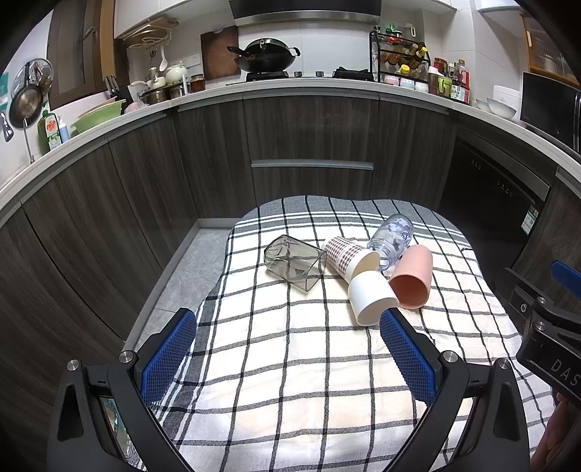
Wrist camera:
**Question:** Estimate how far the white cup at <370, 298> lies from the plaid paper cup at <349, 256> in the physical scene. Use centimetres.
**Answer:** ~8.5 centimeters

**Question:** Camera distance of the white cup at <370, 298>, in centimetres?
**Answer:** ~28.4 centimeters

**Question:** What distance separates the plaid paper cup at <349, 256> from the camera, in centimetres?
**Answer:** ~34.7 centimeters

**Question:** The wok at <267, 55> vs the checked cloth at <291, 363>, which is nearer the lens?
**Answer:** The checked cloth

